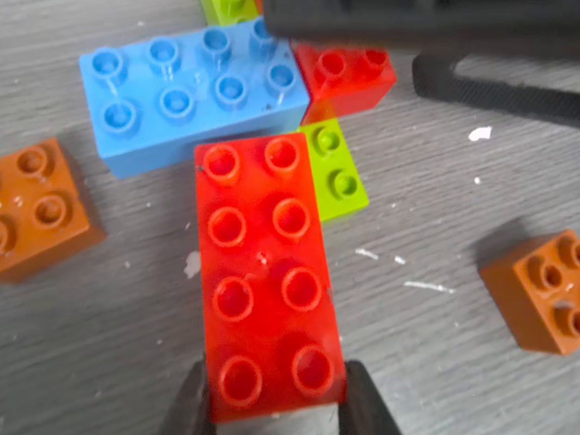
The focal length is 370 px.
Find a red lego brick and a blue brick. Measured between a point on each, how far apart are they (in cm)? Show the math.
Red lego brick: pixel (274, 344), depth ≈ 8.3 cm
Blue brick: pixel (183, 91), depth ≈ 10.1 cm
Gap in the image plane ≈ 6.3 cm
Depth gap = 10.1 - 8.3 = 1.8 cm
Straight-line distance = √(gap in the image plane² + depth gap²) = √(6.3² + 1.8²) = 6.6 cm
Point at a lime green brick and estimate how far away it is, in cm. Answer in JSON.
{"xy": [335, 178], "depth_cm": 12.5}
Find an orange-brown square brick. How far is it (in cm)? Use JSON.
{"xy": [27, 223], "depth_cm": 10.7}
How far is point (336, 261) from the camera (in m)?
0.140
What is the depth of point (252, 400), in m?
0.077
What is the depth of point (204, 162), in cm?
9.1
